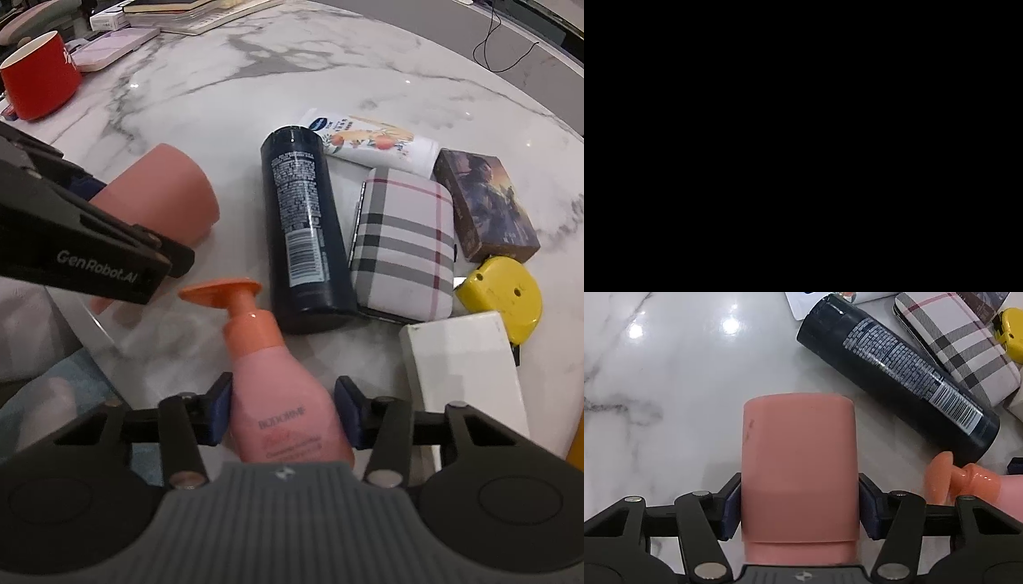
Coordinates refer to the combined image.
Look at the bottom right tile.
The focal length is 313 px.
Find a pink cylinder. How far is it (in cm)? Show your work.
Position in the image: (800, 462)
Edges: (741, 479), (858, 479)
Size in the image = 858 - 741 = 117 px
Physical size: about 4.6 cm
Depth = focal length * physical size / size in the image = 313 * 4.6 / 117 = 12.3 cm
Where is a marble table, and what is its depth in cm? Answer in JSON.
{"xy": [677, 295], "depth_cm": 22.9}
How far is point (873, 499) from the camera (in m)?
0.111
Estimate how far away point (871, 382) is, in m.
0.179
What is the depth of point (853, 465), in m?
0.121
